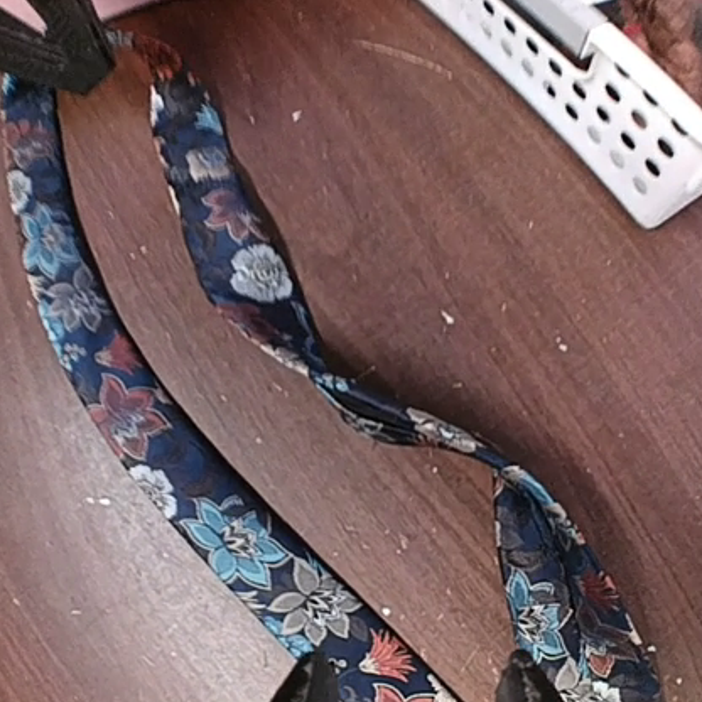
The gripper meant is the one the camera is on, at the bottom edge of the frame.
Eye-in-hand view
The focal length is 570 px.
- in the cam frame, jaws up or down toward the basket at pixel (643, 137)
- Up.
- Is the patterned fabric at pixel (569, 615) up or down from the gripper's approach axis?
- Down.
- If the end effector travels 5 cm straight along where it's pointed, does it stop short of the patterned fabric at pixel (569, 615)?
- Yes.
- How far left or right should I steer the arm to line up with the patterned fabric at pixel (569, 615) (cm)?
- Right: 6 cm.
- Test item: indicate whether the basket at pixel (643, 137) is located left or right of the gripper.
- Right.
